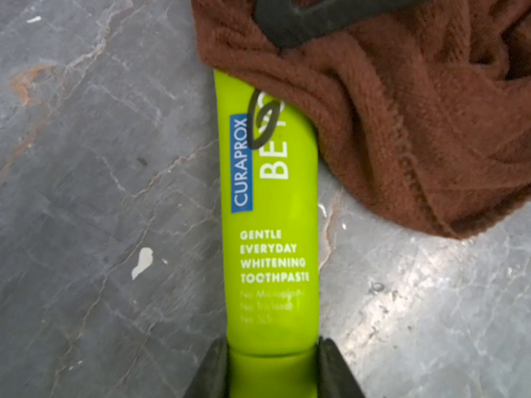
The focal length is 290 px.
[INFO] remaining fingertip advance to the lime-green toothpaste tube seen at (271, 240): 1cm
